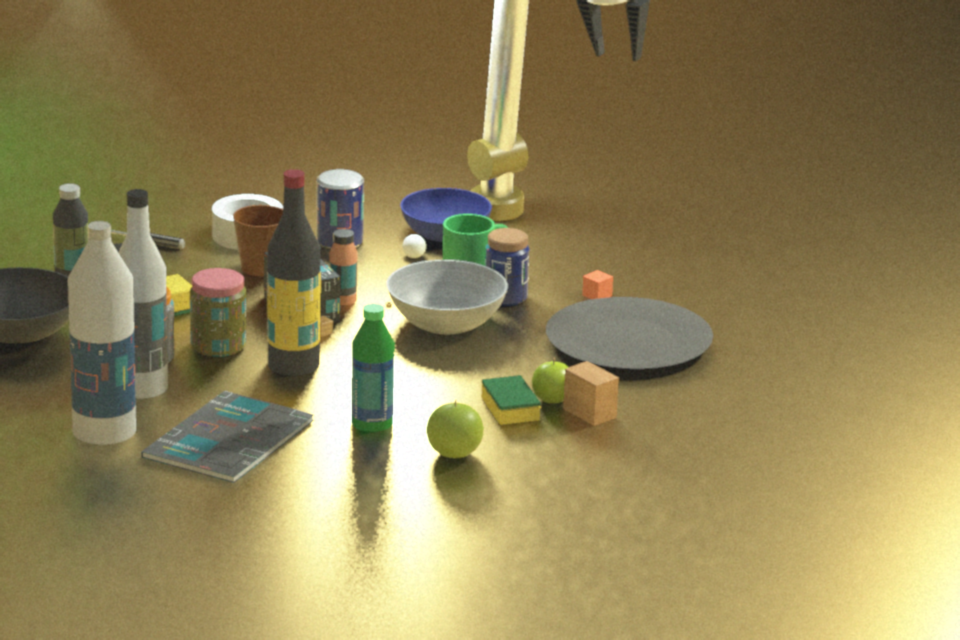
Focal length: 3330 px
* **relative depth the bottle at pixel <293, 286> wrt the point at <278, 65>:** -1.2 m
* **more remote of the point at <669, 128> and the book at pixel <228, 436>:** the point at <669, 128>
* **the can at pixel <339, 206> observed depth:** 5.2 m
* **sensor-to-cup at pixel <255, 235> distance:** 5.1 m
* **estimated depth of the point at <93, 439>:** 4.6 m
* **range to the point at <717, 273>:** 5.2 m
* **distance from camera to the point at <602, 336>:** 5.0 m
